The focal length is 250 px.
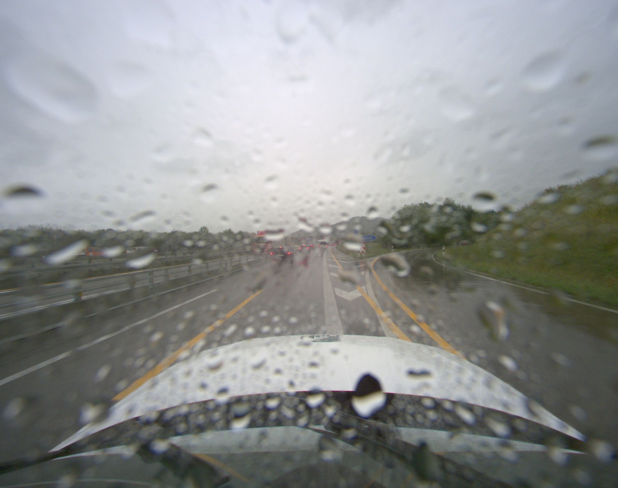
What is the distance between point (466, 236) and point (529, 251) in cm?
6756

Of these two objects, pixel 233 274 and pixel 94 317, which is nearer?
pixel 94 317

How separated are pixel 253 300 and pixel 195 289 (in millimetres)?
4331

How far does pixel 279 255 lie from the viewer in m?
17.9

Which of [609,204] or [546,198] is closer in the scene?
[609,204]

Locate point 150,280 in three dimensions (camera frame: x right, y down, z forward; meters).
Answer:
(-4.59, 1.04, 7.31)

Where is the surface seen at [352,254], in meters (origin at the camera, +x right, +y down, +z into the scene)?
(5.08, 1.17, 28.49)

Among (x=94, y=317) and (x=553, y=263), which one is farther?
(x=553, y=263)

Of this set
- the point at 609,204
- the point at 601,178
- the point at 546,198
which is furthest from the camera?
the point at 546,198

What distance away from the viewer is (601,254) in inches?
395

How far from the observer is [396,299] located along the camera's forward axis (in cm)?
647

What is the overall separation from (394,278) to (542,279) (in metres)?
19.1

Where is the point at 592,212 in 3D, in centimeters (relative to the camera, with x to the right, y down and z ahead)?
(1597, -177, 1324)

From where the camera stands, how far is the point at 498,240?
2230cm

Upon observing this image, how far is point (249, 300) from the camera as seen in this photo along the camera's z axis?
6.78 metres

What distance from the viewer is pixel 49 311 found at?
15.5 feet

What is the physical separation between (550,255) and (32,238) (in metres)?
63.5

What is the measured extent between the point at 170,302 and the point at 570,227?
2042 cm

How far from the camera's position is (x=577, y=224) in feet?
43.4

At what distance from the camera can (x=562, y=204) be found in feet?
64.5

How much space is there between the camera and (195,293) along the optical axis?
32.4 feet

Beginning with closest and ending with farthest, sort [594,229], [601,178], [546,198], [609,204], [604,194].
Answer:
[594,229]
[609,204]
[604,194]
[601,178]
[546,198]

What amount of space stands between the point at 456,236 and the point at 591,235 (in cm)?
6734
